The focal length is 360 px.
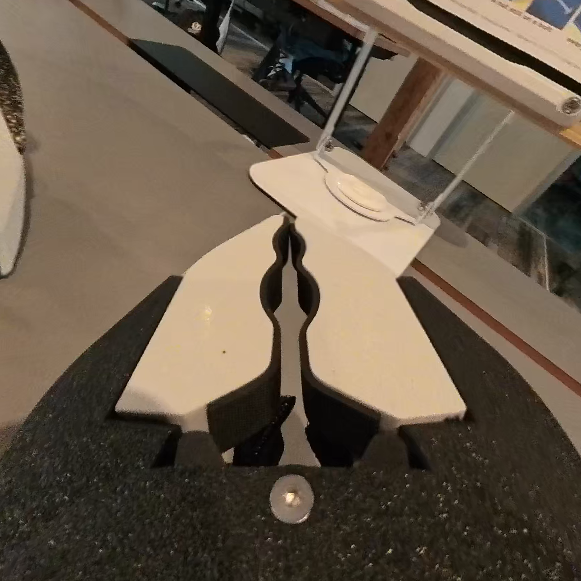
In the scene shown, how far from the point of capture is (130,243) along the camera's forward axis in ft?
0.695

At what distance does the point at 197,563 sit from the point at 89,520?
15mm

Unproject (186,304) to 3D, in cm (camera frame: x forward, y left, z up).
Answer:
(8.7, 2.5, -0.2)

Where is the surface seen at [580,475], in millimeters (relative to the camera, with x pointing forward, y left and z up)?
(58, -44, -27)

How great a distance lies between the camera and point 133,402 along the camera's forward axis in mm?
68

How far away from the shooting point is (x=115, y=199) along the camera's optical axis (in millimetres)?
230

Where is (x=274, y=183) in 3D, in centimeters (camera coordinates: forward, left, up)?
(32.9, 1.5, 10.3)

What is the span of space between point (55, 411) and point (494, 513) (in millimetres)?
70

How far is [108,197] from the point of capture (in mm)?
228

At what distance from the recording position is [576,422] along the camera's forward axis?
28.2 centimetres

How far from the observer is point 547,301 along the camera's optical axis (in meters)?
0.418

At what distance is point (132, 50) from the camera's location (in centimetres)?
43.4

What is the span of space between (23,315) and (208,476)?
14.9cm

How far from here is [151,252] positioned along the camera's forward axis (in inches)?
8.42

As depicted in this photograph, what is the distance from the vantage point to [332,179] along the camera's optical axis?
1.241 feet
